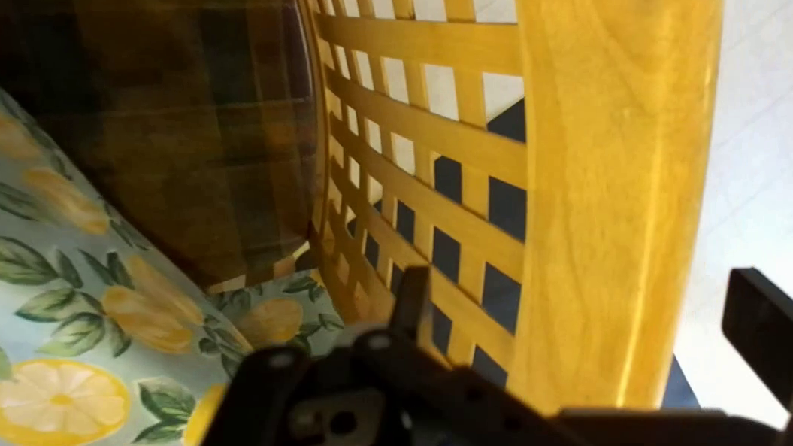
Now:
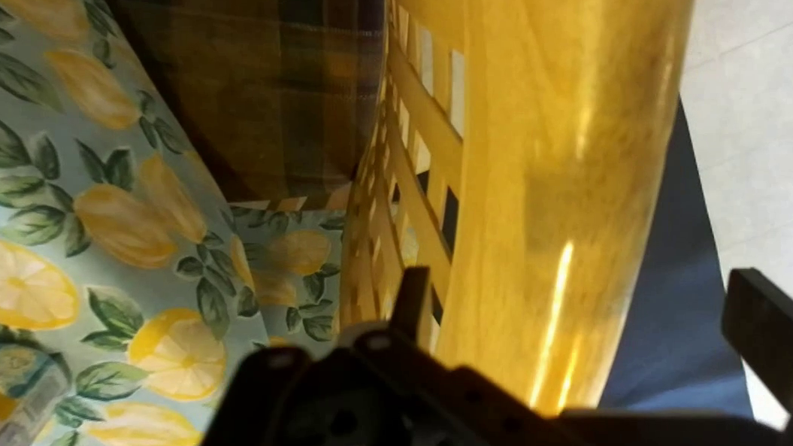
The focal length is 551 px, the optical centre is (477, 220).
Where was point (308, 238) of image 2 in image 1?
[275, 306]
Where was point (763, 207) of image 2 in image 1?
hidden
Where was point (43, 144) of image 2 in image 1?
[60, 257]
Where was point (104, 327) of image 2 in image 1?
[157, 419]
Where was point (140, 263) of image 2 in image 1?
[174, 350]
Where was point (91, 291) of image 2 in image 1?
[142, 385]
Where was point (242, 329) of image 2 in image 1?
hidden
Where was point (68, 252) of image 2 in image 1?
[115, 352]
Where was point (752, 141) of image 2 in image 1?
hidden
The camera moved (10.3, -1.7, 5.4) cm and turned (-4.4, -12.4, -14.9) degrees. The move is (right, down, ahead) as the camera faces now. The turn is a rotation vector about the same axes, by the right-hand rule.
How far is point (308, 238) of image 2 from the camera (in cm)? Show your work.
Same point in image 1: (275, 306)
Lens distortion: small
Without the rotation = (275, 306) rotated by (4.4, 12.4, 14.9) degrees = (393, 223)
Parallax in x = 393 - 308 = 85 px
Pixels from centre = 393 - 477 = -84 px
Depth = (focal length × move right - pixels from centre × move ahead) / parallax = (551 × 10.3 - (-84) × 5.4) / 85 = (5675.3 - (-453.6)) / 85 = 6128.9 / 85 = 72.1 cm
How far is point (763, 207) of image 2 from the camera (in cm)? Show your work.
Same point in image 1: hidden, so can't triangulate
Depth ≈ 129.2 cm
